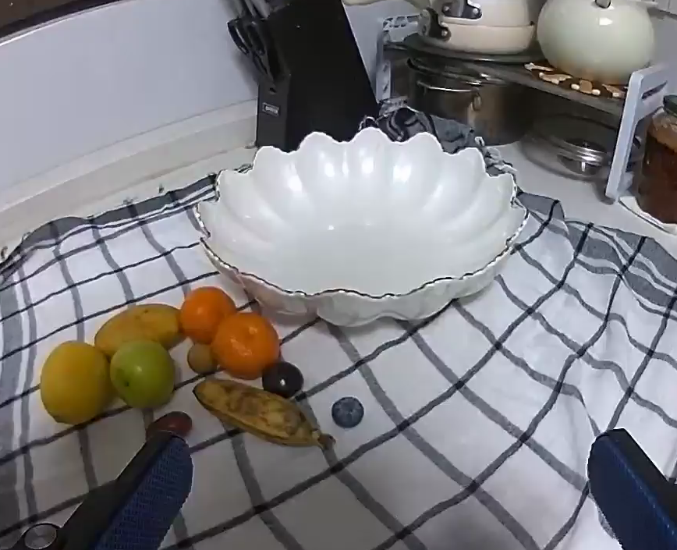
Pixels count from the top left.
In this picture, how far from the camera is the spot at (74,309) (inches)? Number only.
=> 17
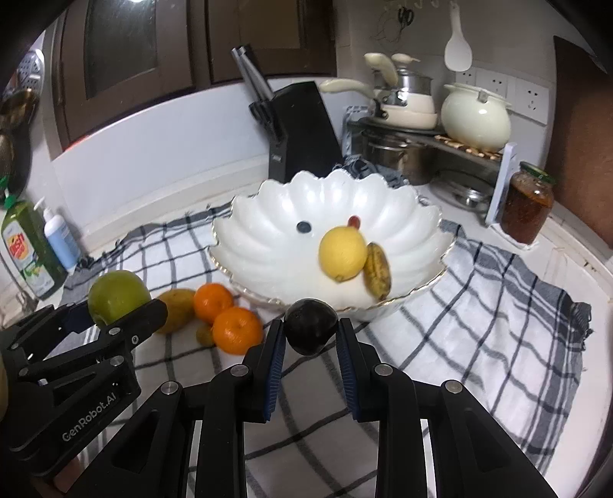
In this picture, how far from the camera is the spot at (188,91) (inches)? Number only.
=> 14
